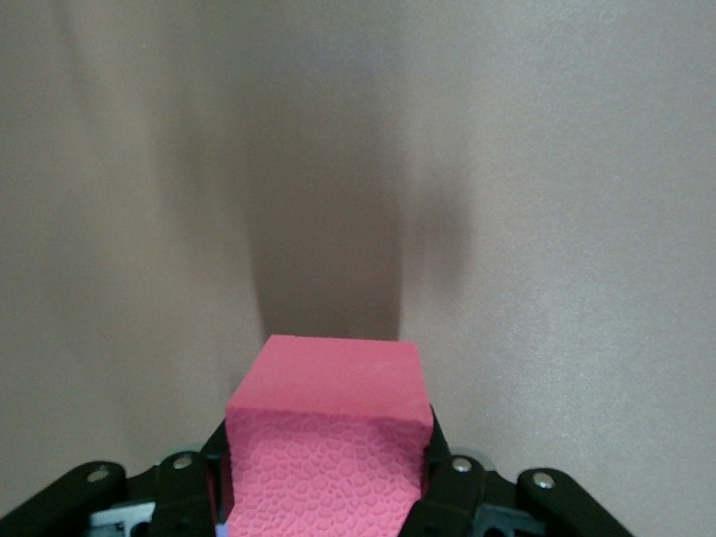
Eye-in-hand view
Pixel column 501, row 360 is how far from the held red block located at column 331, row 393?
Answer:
Approximately 0.100 m.
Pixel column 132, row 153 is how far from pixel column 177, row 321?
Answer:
Approximately 0.088 m.
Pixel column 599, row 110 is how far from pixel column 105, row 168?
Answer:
Approximately 0.230 m.
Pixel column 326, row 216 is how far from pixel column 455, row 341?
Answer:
Approximately 0.084 m.
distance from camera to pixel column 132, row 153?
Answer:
Approximately 0.215 m.
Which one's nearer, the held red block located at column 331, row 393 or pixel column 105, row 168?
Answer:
The held red block located at column 331, row 393 is closer to the camera.
